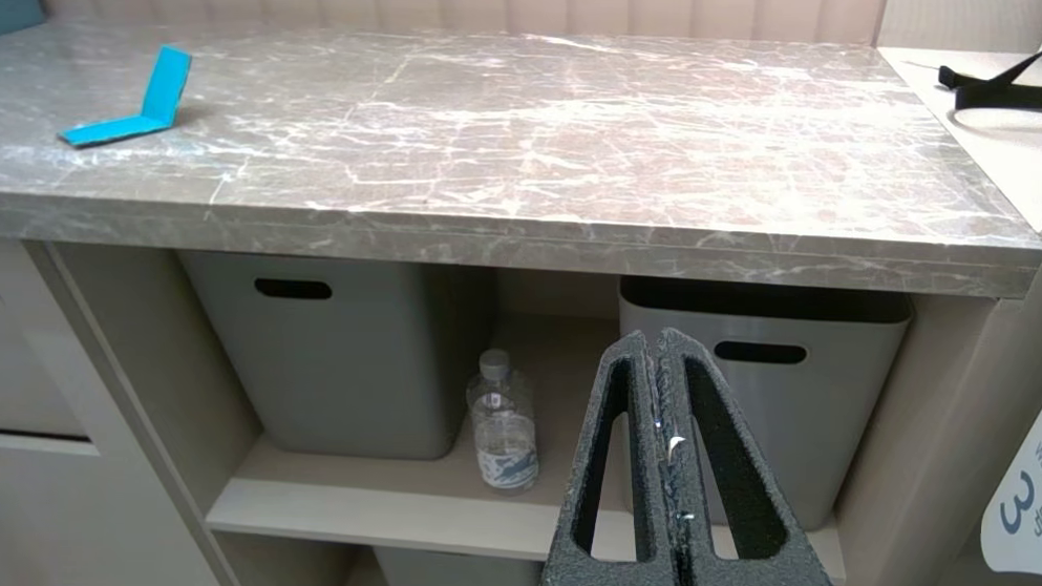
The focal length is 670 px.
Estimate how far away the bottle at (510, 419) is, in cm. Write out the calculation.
Actual span ~ 6.6 cm
Edge pixels: (473, 426), (532, 416)
Apparent span = sqrt((532 - 473)**2 + (426 - 416)**2) = 60 px
Distance = focal length * actual span / apparent span = 670 * 6.6 / 60 = 73.7 cm
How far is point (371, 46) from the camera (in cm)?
77.8
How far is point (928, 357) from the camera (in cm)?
53.1
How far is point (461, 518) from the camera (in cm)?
77.4
